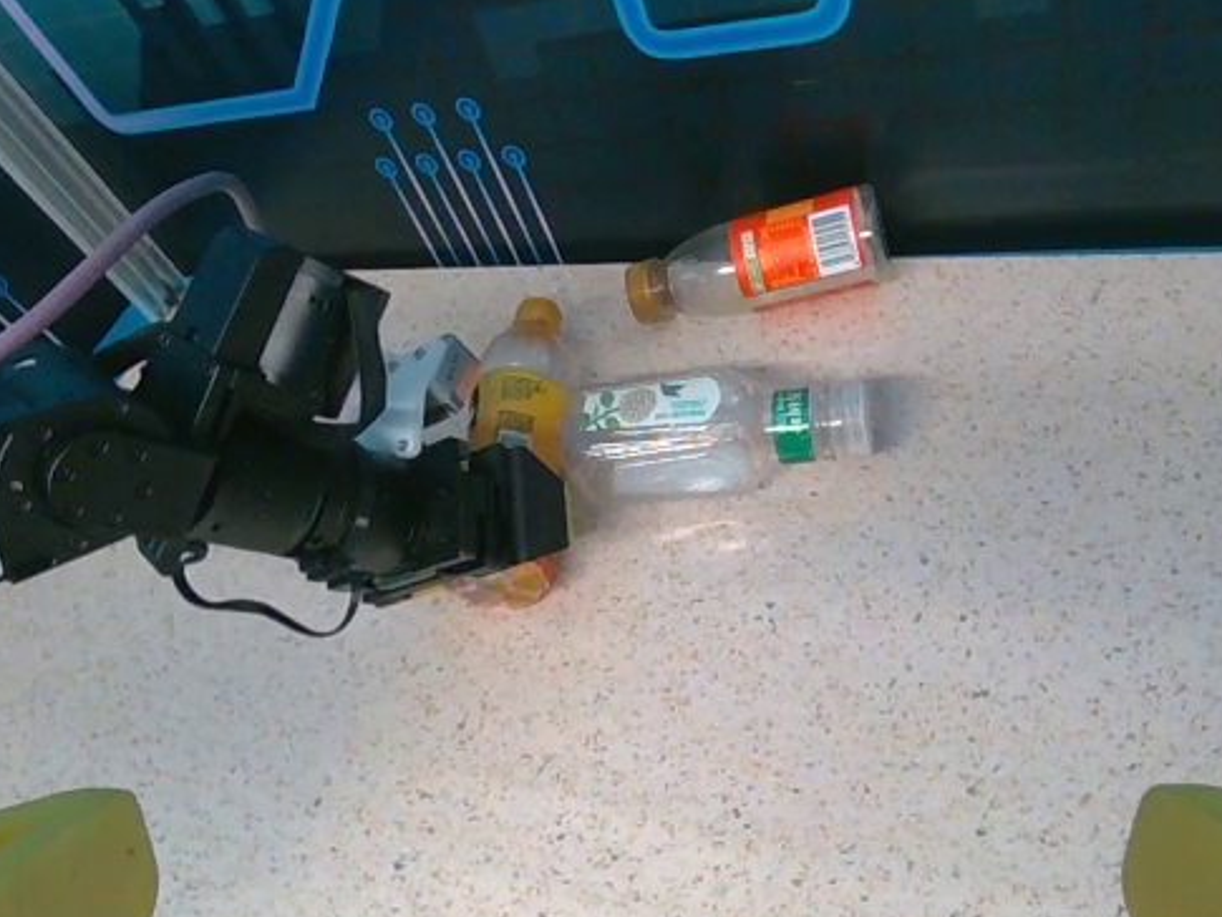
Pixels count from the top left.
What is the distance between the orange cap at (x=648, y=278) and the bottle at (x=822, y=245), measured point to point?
Roughly 111 mm
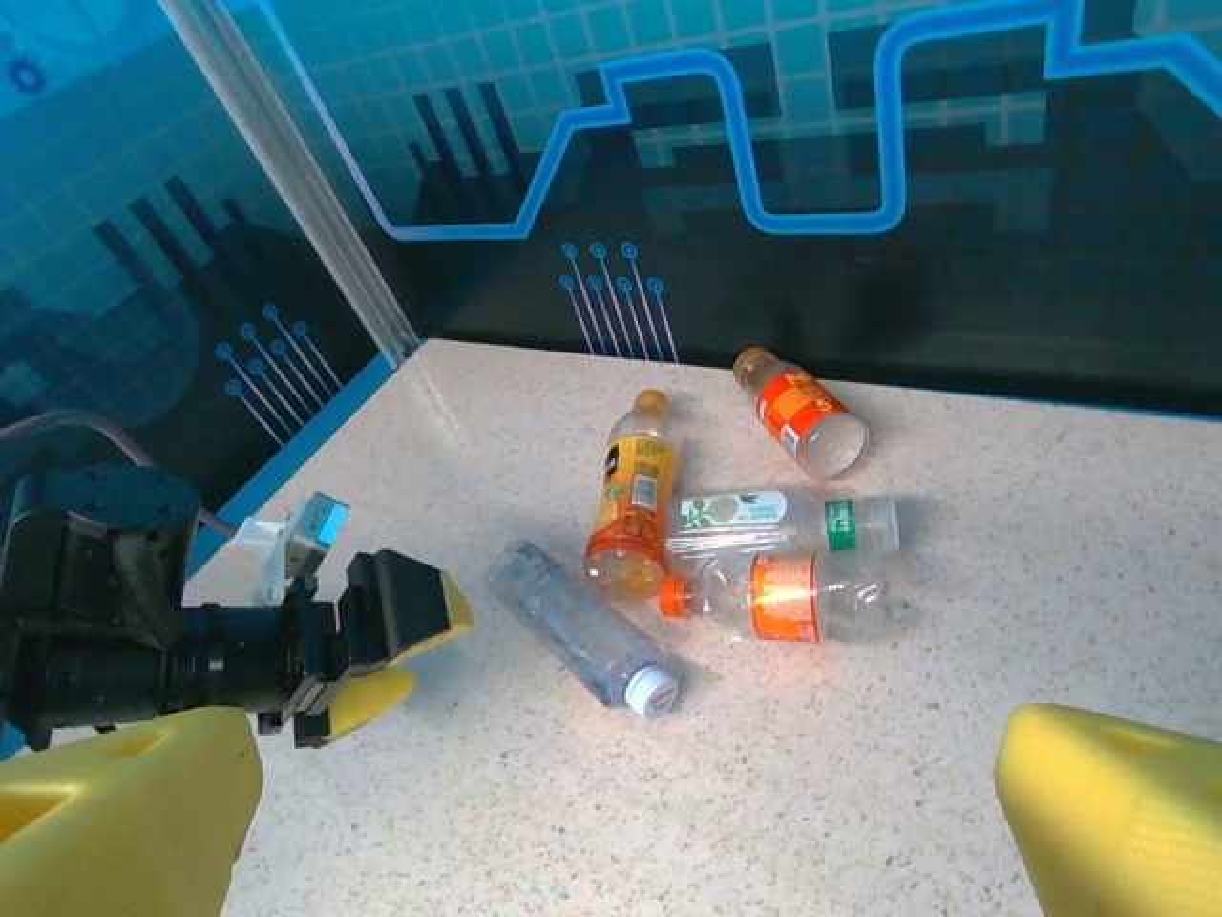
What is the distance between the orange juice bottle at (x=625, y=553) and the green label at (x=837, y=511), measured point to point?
Roughly 151 mm
